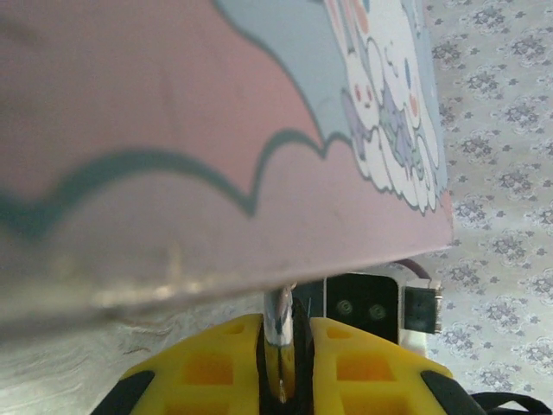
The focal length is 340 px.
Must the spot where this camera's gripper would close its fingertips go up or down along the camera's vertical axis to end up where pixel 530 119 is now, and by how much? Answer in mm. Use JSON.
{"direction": "up", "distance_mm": 179}

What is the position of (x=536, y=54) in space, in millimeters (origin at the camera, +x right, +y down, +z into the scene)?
(434, -253, 557)

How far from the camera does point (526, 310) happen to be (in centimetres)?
53.6

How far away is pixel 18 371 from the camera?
0.11 meters

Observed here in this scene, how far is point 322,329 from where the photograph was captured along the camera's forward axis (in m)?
0.08

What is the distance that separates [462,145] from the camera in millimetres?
584

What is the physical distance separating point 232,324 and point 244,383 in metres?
0.02

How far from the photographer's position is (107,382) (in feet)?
0.48

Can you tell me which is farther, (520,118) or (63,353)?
(520,118)

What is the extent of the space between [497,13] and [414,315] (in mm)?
648

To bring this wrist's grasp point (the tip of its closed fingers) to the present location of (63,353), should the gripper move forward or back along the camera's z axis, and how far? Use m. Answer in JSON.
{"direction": "forward", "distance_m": 0.030}

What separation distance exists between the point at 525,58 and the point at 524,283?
372 millimetres

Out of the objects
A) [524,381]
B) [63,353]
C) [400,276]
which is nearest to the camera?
[63,353]

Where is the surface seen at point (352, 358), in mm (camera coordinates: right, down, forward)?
(16, 31, 70)

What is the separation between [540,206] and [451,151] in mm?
160

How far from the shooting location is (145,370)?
65 mm

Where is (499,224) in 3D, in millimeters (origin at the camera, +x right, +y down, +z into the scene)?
(374, 28, 557)

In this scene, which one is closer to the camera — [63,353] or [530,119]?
[63,353]

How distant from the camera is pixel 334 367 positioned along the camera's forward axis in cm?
6.6

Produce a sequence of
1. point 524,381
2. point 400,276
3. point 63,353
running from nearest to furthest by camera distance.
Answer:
1. point 63,353
2. point 400,276
3. point 524,381

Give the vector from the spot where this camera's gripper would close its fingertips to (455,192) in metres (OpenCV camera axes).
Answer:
(0.311, -0.061, 0.489)

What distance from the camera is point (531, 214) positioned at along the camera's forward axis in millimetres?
543

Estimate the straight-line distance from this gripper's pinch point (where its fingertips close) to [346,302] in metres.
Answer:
0.09

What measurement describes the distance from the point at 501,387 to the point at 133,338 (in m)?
0.62

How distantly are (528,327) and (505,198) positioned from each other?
20.8 cm

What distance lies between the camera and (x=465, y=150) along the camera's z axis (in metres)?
0.58
